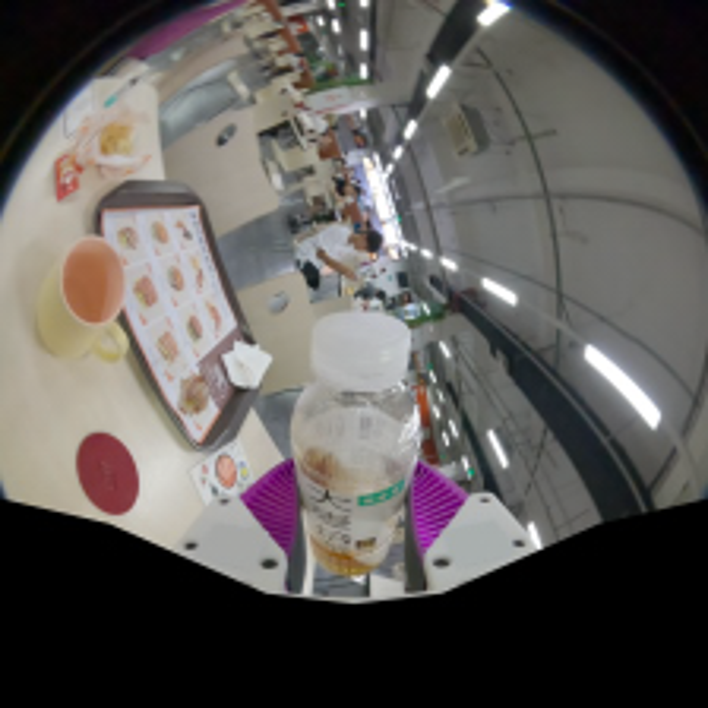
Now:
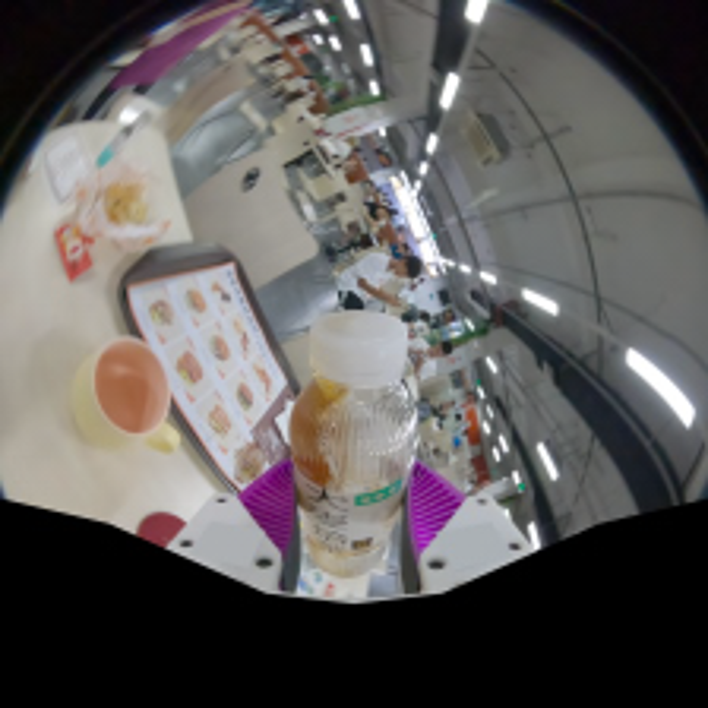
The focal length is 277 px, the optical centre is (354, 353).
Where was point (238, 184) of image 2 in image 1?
[214, 139]
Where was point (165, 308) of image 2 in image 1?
[132, 234]
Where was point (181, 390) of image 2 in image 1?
[135, 311]
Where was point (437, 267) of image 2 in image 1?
[399, 250]
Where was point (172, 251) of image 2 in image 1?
[146, 185]
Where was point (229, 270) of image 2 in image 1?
[193, 212]
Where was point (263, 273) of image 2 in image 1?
[225, 222]
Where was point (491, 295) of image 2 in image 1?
[450, 282]
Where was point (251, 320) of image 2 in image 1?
[207, 260]
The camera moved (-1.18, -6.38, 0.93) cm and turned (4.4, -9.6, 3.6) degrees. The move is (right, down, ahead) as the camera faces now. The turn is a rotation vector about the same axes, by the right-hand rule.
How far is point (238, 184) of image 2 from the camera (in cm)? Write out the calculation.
Match in image 1: (214, 139)
Lens distortion: too large to triangulate
Estimated depth: about 55.8 cm
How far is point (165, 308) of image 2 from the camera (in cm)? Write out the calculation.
Match in image 1: (132, 234)
Lens distortion: too large to triangulate
Estimated depth: about 31.2 cm
